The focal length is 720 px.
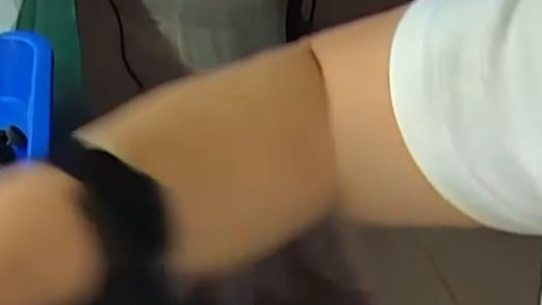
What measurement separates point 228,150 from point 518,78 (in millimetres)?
119

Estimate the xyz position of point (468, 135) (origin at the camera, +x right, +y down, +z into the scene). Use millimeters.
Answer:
(73, -6, 273)

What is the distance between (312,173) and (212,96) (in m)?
0.057

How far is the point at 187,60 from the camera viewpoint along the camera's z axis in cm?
100.4

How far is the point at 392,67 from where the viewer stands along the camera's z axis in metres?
0.305

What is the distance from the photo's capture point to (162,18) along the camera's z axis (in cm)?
95.7

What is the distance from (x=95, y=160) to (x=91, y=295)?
1.99 inches

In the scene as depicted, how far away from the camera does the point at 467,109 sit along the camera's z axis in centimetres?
27.0

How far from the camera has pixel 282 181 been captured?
320mm

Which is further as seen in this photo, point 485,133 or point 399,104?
point 399,104

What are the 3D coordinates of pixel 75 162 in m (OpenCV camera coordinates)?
(-0.073, 0.004, 0.263)

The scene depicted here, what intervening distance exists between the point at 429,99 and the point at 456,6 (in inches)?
1.57

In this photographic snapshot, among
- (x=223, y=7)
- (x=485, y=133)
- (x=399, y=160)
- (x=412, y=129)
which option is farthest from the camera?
(x=223, y=7)

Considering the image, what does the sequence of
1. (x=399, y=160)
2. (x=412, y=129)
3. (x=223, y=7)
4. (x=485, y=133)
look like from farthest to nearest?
1. (x=223, y=7)
2. (x=399, y=160)
3. (x=412, y=129)
4. (x=485, y=133)

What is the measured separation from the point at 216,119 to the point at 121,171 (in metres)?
0.062

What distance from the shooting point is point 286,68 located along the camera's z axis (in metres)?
0.344

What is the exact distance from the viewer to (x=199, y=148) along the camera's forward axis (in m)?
0.303

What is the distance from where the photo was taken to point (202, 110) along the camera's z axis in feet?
1.034

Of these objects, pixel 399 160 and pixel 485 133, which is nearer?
pixel 485 133

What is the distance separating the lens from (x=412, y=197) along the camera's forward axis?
1.120ft

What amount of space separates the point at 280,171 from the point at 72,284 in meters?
0.112

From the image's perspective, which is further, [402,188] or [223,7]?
[223,7]

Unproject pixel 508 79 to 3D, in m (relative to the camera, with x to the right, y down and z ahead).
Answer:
(0.082, -0.025, 0.258)
